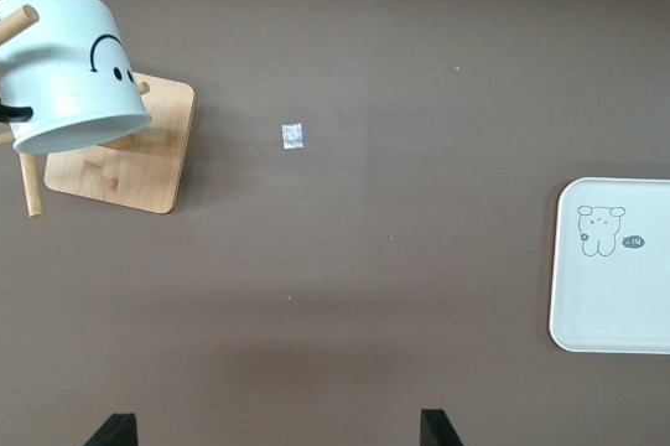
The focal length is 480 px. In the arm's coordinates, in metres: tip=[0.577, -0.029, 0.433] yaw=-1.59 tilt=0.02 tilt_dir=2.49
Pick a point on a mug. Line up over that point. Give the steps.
Mug: at (65, 79)
Spot straight below the gripper: (309, 253)
Error right in the image ≈ -0.145 m
Error up in the image ≈ 0.152 m
Image right, in the arm's axes = (cos(yaw), sin(yaw)) = (cos(-1.59), sin(-1.59)) = (-0.019, -1.000)
Image up, in the arm's axes = (-sin(yaw), cos(yaw)) = (1.000, -0.019)
Move = error right × image right + error up × image up = -0.145 × (-0.019, -1.000) + 0.152 × (1.000, -0.019) = (0.155, 0.142) m
New position = tip + move = (0.577, -0.029) + (0.155, 0.142) = (0.732, 0.113) m
Distance to move = √(0.155² + 0.142²) = 0.210 m
Lined up before moving (within 0.02 m)? 0.210 ≥ 0.02, so no
